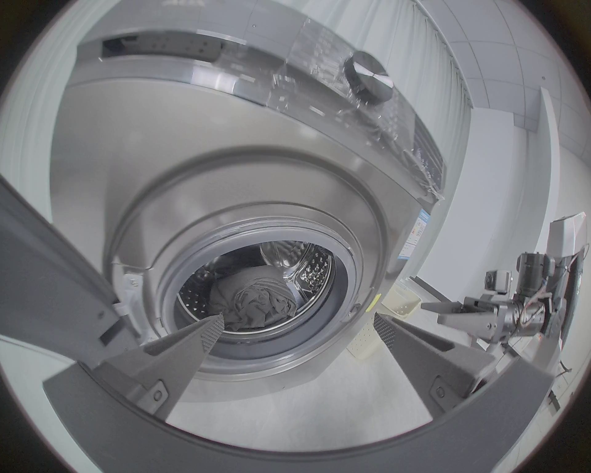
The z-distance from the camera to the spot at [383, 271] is 28.8 cm.
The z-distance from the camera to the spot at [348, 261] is 22.9 cm.
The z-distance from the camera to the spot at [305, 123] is 11.8 cm.
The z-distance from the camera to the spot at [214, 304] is 33.1 cm.
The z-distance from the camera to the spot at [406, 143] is 16.1 cm.
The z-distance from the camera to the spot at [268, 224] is 15.5 cm.
